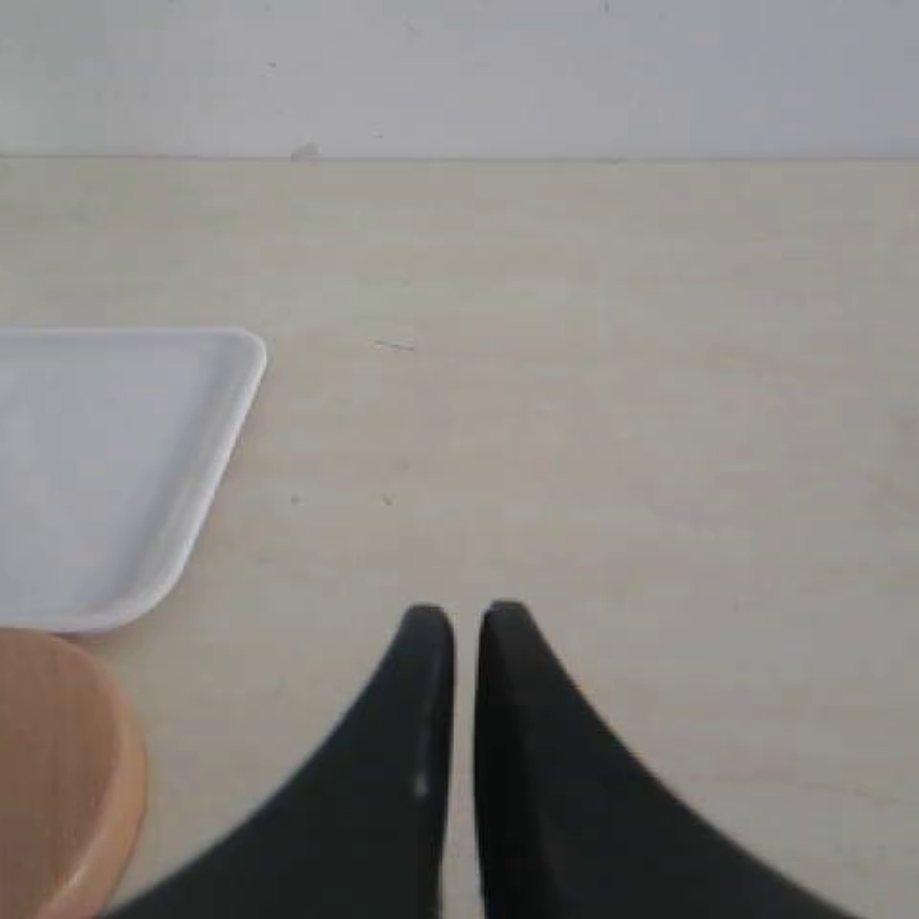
<question>How much reach is still needed along the approach axis to get level with the tray at pixel <54, 462>? Give it in m.</question>
<answer>0.284m ahead.</answer>
<question>The gripper needs to line up with the tray at pixel <54, 462>; what side-to-side move does that take? Give it in m.</question>
<answer>Roughly 0.179m left for the tray at pixel <54, 462>.</answer>
